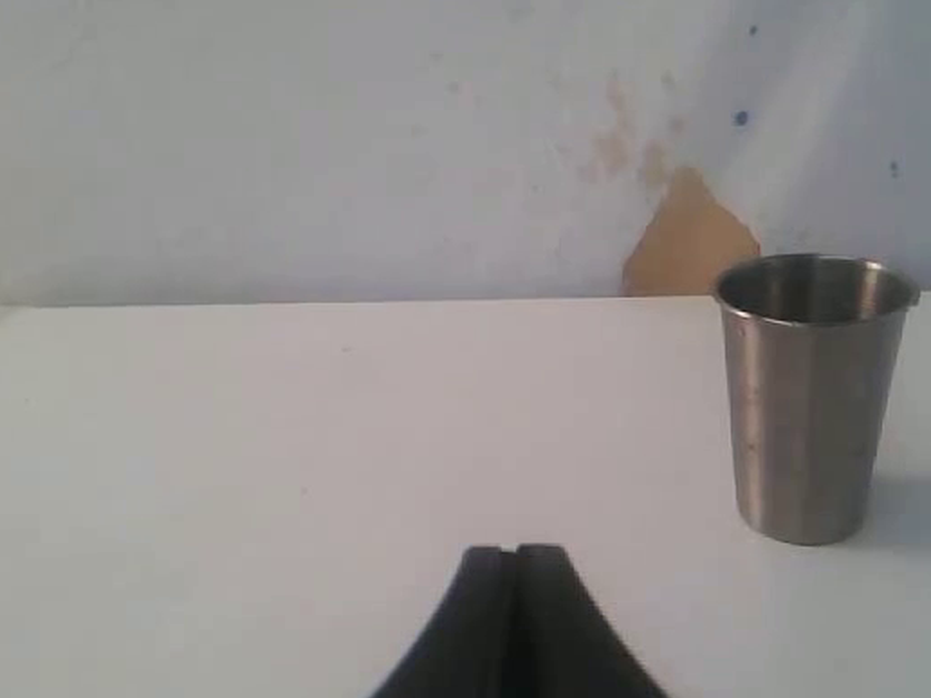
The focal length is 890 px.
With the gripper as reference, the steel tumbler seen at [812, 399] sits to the right.
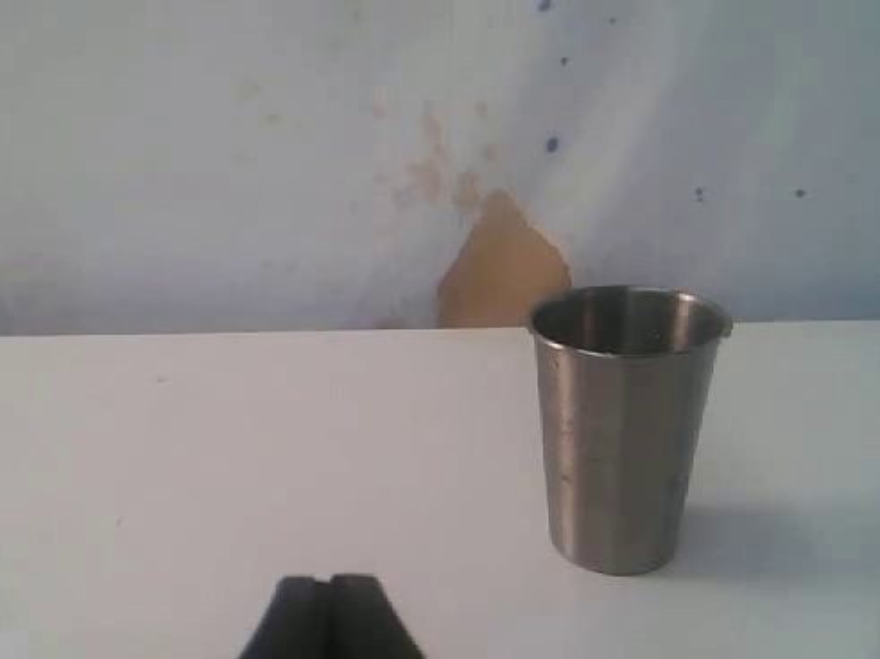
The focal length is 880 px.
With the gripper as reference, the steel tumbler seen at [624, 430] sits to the right.
